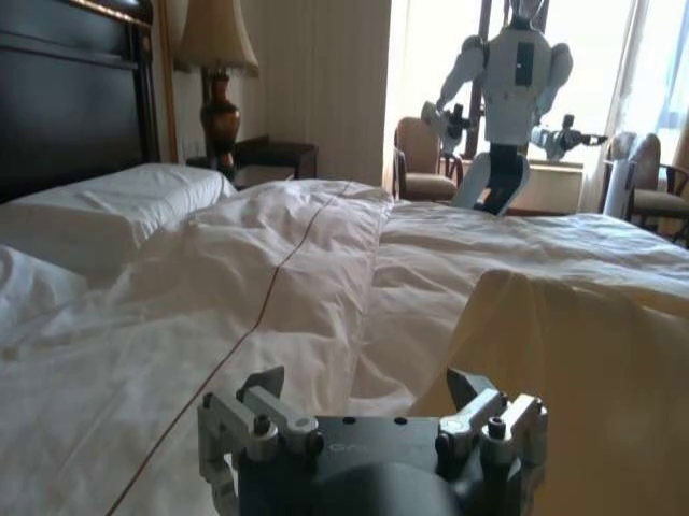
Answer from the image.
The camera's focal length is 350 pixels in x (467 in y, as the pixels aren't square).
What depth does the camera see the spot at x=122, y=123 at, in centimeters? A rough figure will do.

Estimated at 147 cm.

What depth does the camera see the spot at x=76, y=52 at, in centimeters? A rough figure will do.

Estimated at 124 cm.

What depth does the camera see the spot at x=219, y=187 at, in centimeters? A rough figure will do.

Estimated at 140 cm.

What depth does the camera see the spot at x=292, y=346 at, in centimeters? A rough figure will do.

Estimated at 49 cm.

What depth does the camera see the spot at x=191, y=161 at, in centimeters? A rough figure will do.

Estimated at 173 cm.

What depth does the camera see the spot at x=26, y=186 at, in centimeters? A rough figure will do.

Estimated at 110 cm.

